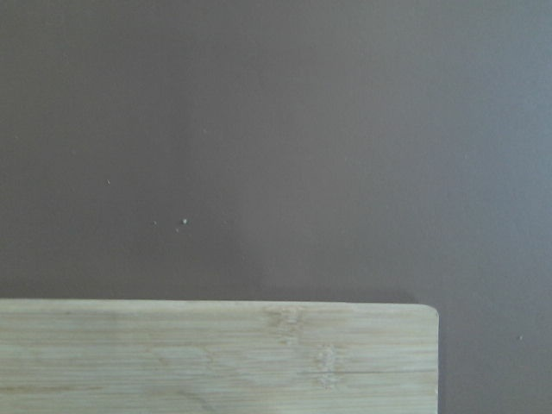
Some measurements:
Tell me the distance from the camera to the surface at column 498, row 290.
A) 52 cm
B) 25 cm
B

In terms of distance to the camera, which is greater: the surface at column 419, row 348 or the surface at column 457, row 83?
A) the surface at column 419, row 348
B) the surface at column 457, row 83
B

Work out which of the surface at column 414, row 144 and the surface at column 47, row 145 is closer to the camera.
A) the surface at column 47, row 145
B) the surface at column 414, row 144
A

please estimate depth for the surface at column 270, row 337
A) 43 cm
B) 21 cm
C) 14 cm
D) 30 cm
B

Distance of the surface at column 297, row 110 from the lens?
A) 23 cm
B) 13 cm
A

